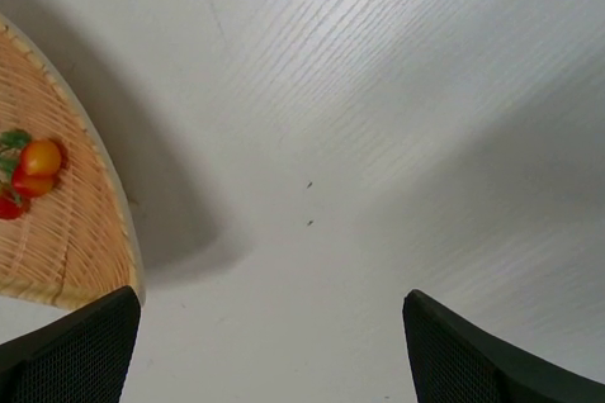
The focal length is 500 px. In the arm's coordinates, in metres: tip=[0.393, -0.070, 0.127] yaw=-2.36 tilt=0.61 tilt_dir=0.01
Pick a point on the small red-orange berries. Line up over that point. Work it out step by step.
Small red-orange berries: at (37, 166)
Where the gripper would land: (384, 179)
Offset right in the picture: about -0.218 m
Offset up in the picture: about -0.021 m, ignoring height (the point only appears above the landing spot because of the viewpoint)
Picture right, in the arm's axes = (cos(yaw), sin(yaw)) = (cos(-2.36), sin(-2.36)) = (-0.710, -0.704)
Picture up, in the arm's axes = (-sin(yaw), cos(yaw)) = (0.704, -0.710)
Move = offset right * picture right + offset up * picture up = -0.218 * (-0.710, -0.704) + (-0.021) * (0.704, -0.710) = (0.140, 0.168) m
New position = tip + move = (0.393, -0.070) + (0.140, 0.168) = (0.533, 0.098) m
Distance to move = sqrt(0.140^2 + 0.168^2) = 0.219 m
Lined up to begin with (within 0.02 m)? 0.219 >= 0.02, so no
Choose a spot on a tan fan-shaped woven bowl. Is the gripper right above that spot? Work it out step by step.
Tan fan-shaped woven bowl: at (75, 249)
Where the gripper would land: (384, 179)
Offset right in the picture: about -0.211 m
Offset up in the picture: about -0.084 m
Picture right, in the arm's axes = (cos(yaw), sin(yaw)) = (cos(-2.36), sin(-2.36)) = (-0.710, -0.704)
Picture up, in the arm's axes = (-sin(yaw), cos(yaw)) = (0.704, -0.710)
Move = offset right * picture right + offset up * picture up = -0.211 * (-0.710, -0.704) + (-0.084) * (0.704, -0.710) = (0.091, 0.208) m
New position = tip + move = (0.393, -0.070) + (0.091, 0.208) = (0.484, 0.138) m
Distance to move = sqrt(0.091^2 + 0.208^2) = 0.227 m
Lined up (within 0.02 m)? 0.227 >= 0.02, so no
